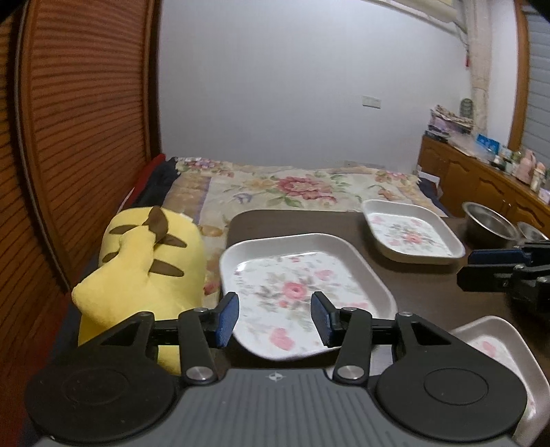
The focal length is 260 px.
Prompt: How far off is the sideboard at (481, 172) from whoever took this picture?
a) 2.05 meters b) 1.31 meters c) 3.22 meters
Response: b

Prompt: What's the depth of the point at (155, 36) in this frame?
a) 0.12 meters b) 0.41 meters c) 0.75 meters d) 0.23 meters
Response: c

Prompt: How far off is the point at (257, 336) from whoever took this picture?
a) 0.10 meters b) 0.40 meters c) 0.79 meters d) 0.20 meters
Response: d

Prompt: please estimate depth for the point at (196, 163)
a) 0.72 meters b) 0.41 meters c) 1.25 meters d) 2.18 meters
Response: c

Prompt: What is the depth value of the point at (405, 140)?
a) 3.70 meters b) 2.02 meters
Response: b

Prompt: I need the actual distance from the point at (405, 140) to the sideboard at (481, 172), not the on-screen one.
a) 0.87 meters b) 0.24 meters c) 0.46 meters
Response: a

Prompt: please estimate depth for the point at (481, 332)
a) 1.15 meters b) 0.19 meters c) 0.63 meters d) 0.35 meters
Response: b

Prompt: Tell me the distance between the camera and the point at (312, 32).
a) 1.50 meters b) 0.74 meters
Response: a

